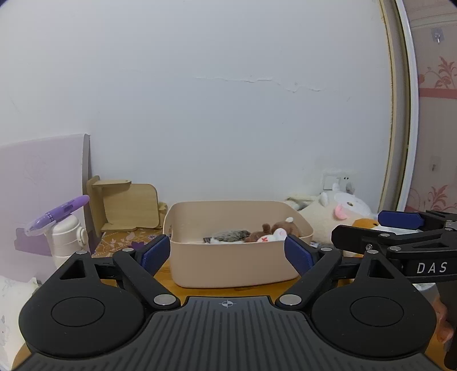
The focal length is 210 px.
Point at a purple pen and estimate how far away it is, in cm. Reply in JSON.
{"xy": [53, 217], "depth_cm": 22.3}
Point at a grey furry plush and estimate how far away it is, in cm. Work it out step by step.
Location: (230, 236)
Endpoints: (214, 238), (250, 234)
Size in pixels = √((250 - 214)² + (238 - 234)²) = 36 px
True size ≈ 7.4 cm
Distance from the camera = focal length · true size / size in pixels = 210 · 7.4 / 36 = 43.2 cm
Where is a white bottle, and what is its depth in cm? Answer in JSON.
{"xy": [67, 237], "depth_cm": 23.2}
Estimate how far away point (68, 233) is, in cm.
23.3
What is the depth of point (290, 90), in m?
0.623
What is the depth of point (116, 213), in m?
0.590
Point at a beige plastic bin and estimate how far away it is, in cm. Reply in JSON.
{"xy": [199, 264], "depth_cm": 36.0}
